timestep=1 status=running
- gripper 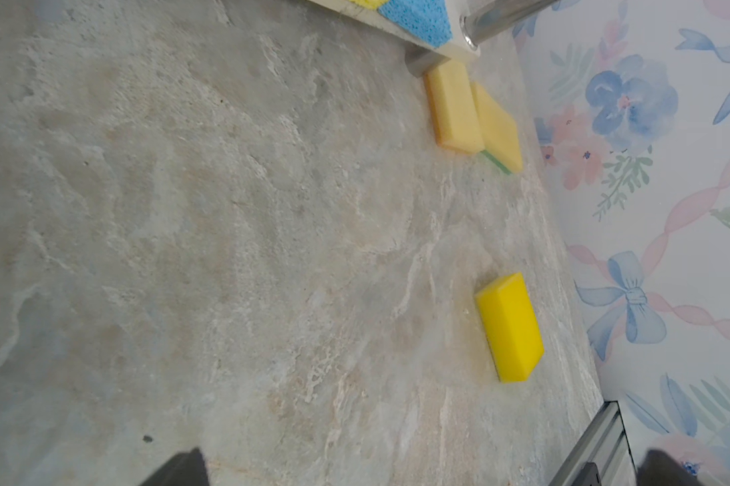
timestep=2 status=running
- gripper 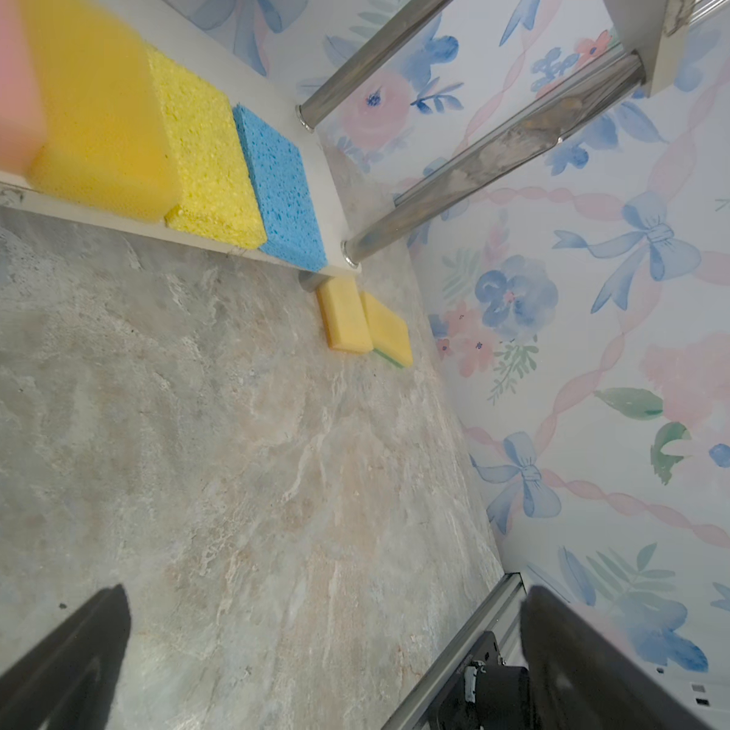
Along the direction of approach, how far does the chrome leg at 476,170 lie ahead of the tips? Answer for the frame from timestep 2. 34.5 cm
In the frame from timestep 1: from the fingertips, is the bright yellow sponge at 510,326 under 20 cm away nope
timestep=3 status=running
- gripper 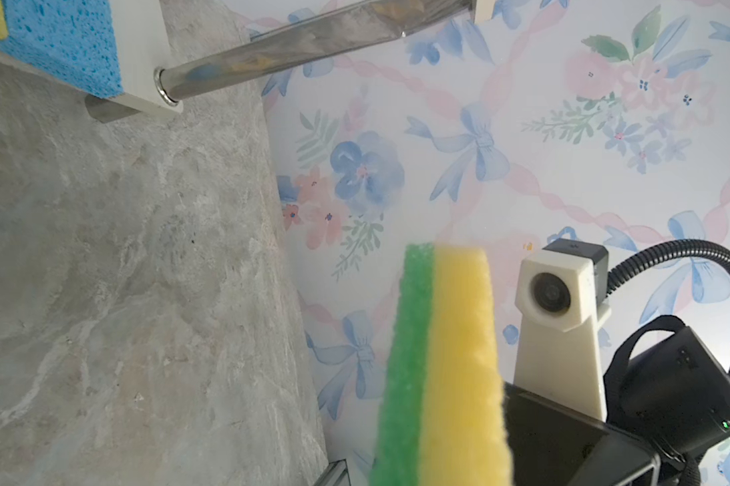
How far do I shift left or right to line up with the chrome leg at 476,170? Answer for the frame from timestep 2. 14.4 cm right
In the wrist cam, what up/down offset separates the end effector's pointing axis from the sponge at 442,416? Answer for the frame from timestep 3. 2.7 cm up
